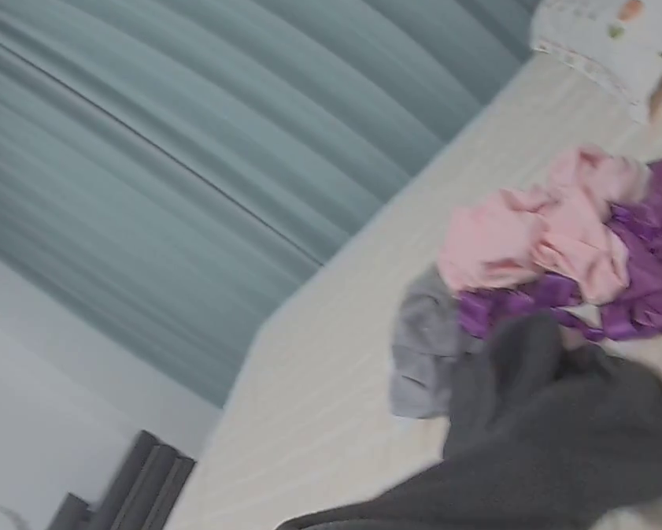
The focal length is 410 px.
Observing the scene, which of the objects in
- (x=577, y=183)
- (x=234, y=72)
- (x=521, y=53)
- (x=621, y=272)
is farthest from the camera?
(x=234, y=72)

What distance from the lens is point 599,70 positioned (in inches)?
26.09

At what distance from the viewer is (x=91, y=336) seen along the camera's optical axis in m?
2.588

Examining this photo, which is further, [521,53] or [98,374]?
[98,374]

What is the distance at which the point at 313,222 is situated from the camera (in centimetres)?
186.8

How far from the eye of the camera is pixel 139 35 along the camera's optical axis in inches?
58.21

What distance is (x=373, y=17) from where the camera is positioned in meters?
1.358

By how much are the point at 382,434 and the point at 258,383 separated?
2.651 feet

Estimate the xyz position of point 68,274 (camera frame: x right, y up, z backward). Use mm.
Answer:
(-1743, -16, -2391)

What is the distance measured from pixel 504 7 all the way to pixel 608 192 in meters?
1.195

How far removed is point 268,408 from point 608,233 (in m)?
0.921

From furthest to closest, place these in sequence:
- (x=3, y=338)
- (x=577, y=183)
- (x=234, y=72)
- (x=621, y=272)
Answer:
(x=3, y=338) → (x=234, y=72) → (x=577, y=183) → (x=621, y=272)

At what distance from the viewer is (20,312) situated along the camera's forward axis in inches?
92.02

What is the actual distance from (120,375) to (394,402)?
8.553 feet

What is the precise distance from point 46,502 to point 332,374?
2.556 m

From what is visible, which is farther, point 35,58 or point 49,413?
point 49,413

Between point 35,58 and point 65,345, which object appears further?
point 65,345

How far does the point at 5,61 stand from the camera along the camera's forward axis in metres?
1.575

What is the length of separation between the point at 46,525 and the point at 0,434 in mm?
722

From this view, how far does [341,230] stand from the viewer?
73.31 inches

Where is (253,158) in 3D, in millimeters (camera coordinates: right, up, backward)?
(-322, 463, -1739)

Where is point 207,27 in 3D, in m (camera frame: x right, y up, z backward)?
(-0.440, 0.930, -1.445)

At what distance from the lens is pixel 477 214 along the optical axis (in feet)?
1.608
